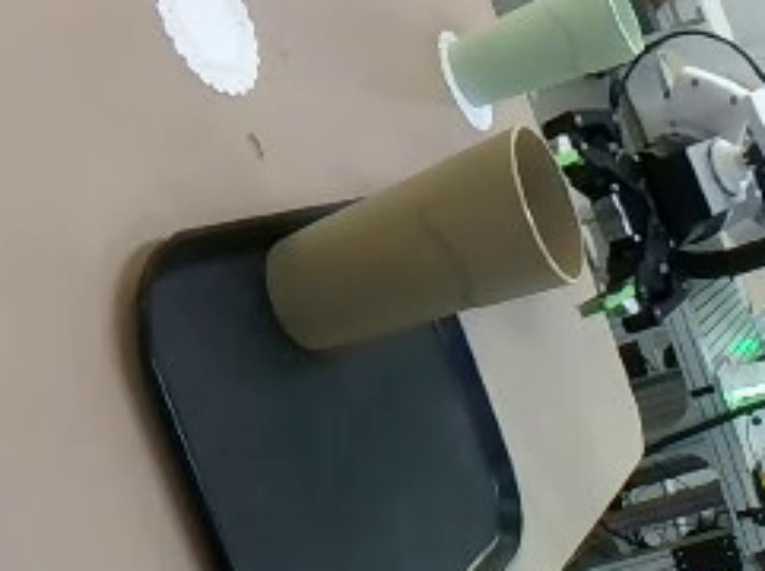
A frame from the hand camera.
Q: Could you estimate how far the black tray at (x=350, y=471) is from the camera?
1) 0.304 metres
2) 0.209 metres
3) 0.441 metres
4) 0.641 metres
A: 4) 0.641 metres
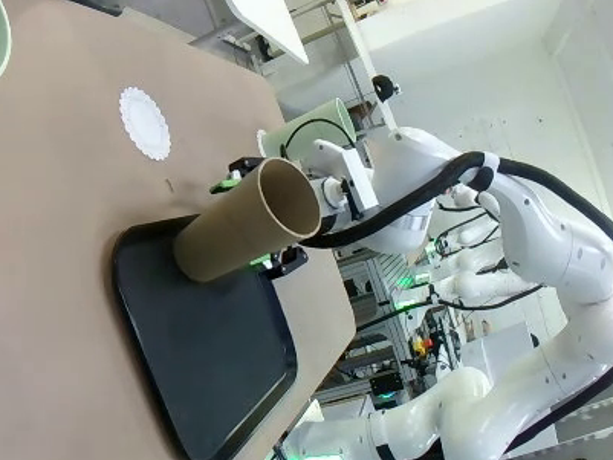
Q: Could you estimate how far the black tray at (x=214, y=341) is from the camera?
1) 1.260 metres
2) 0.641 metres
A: 2) 0.641 metres
